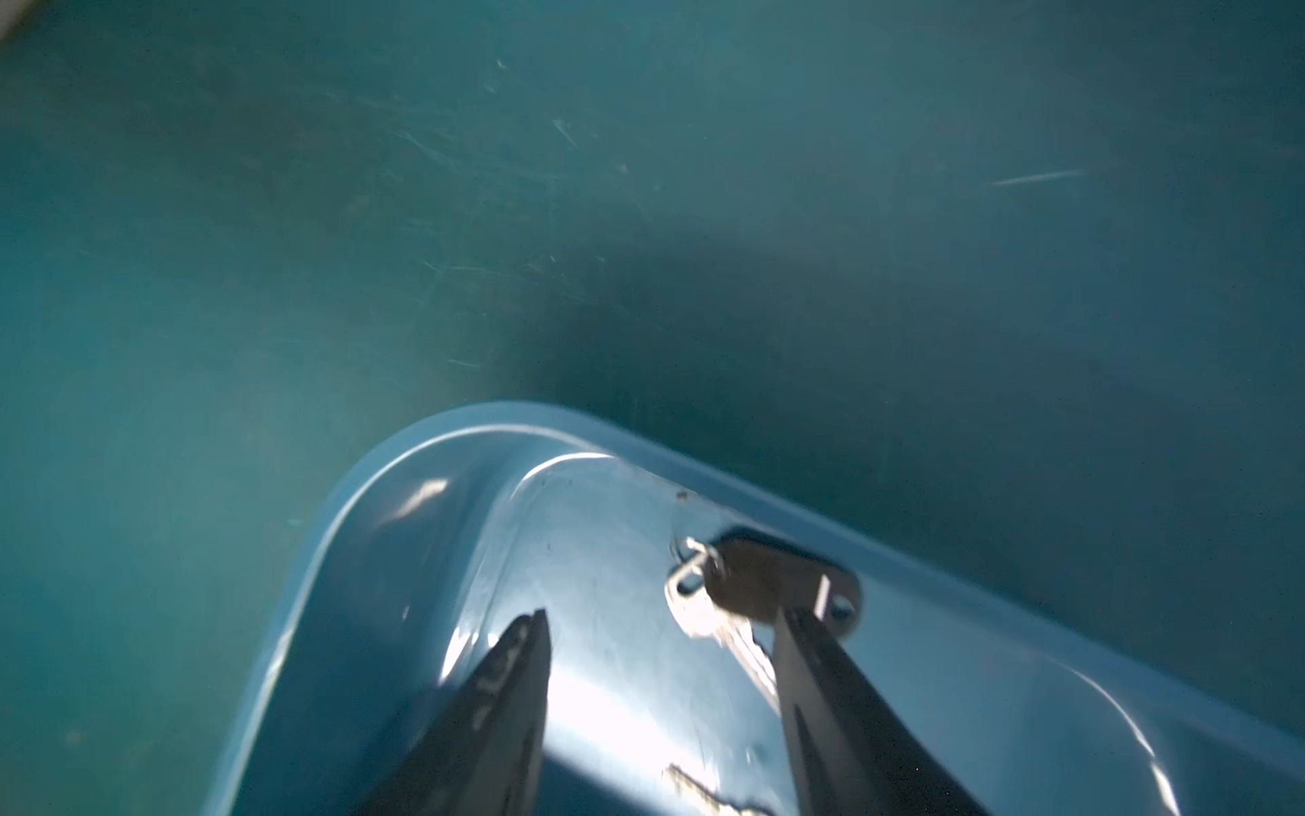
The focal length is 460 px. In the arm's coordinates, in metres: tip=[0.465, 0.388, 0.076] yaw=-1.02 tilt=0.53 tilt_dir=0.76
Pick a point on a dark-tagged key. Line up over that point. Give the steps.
Dark-tagged key: pixel (770, 576)
Going straight down, the gripper lands at: (687, 570)
Offset right in the picture: about 0.026 m
Offset up in the picture: about 0.000 m
Picture right, in the arm's axes = (cos(yaw), sin(yaw)) = (cos(-1.02), sin(-1.02)) = (0.523, -0.852)
Picture up, in the arm's axes = (-sin(yaw), cos(yaw)) = (0.852, 0.523)
Move = offset right * picture right + offset up * picture up = 0.026 * (0.523, -0.852) + 0.000 * (0.852, 0.523) = (0.014, -0.022) m
Target = tip + move = (0.465, 0.388) + (0.014, -0.022) = (0.479, 0.366) m
Length of the move = sqrt(0.014^2 + (-0.022)^2) = 0.026 m
Already lined up (within 0.02 m)? 0.026 >= 0.02, so no
